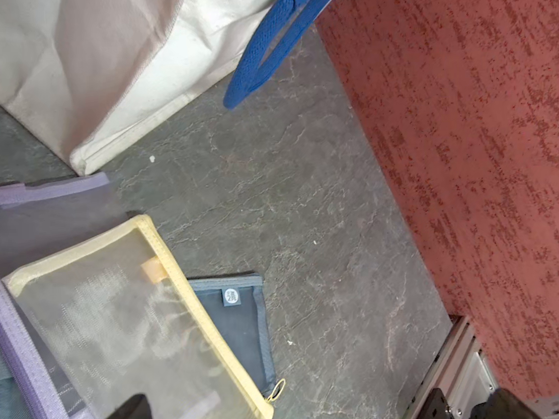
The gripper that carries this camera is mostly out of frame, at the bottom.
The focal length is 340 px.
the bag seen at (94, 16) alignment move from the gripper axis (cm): left 15, up 10
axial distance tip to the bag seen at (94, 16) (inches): 8
